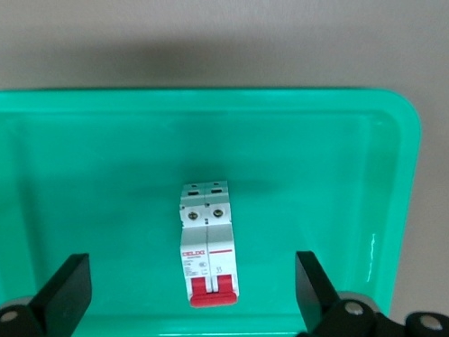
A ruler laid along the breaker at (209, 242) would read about 8.9 centimeters.
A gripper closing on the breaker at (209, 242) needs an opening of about 3.5 centimeters.
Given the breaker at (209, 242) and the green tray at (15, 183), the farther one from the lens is the green tray.
